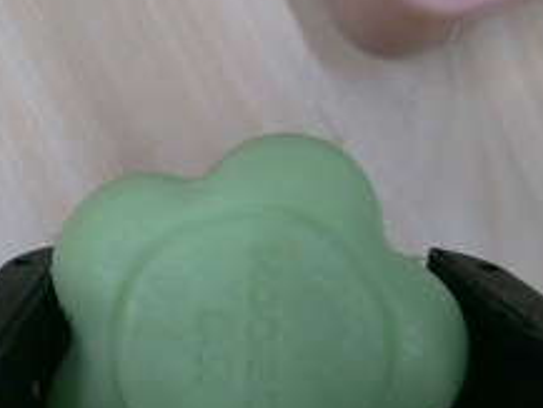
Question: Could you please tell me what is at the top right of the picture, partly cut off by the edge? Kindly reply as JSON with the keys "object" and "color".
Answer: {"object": "smooth item with a rounded edge, only partly visible", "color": "pink"}

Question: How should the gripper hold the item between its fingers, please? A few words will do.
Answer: Gently but firmly, by its opposite sides.

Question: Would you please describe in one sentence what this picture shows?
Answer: A green, flower-shaped object with raised lettering sits between two black gripper fingers above a light wood-grain surface, with part of a pink object visible behind it.

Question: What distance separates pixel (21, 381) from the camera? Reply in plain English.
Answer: Looks like 65 mm.

